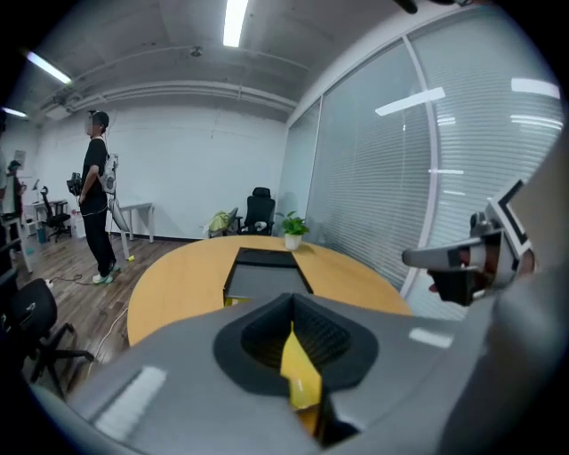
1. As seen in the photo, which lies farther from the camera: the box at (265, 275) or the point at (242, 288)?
box at (265, 275)
